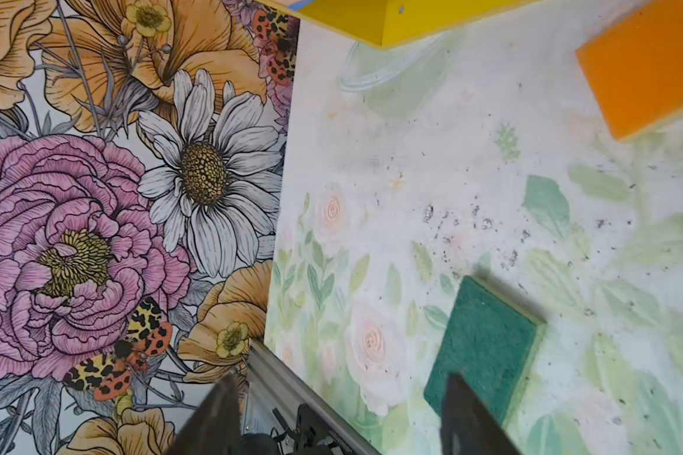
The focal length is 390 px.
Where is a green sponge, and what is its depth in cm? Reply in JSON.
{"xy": [492, 336], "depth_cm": 30.9}
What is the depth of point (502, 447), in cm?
6.7
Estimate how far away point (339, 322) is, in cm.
51.2
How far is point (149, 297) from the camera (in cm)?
64.7
